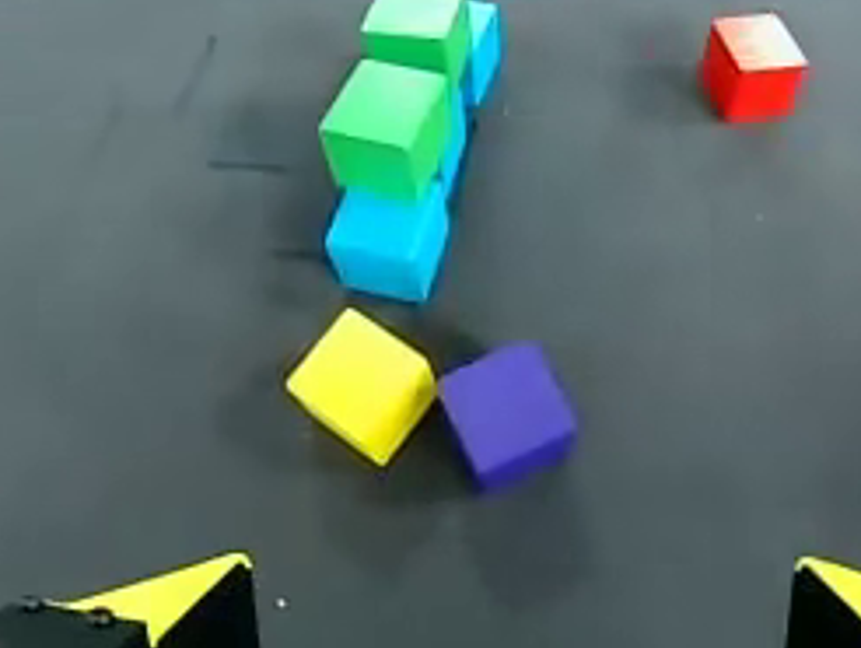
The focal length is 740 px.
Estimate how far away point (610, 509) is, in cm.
21.5
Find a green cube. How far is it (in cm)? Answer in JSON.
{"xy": [390, 117], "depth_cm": 20.8}
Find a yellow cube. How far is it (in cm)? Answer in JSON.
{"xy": [365, 387], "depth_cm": 20.2}
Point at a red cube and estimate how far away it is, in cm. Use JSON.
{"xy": [754, 64], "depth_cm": 25.5}
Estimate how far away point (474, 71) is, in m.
0.27
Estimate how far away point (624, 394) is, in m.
0.23
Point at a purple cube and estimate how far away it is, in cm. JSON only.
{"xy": [512, 422], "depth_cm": 19.8}
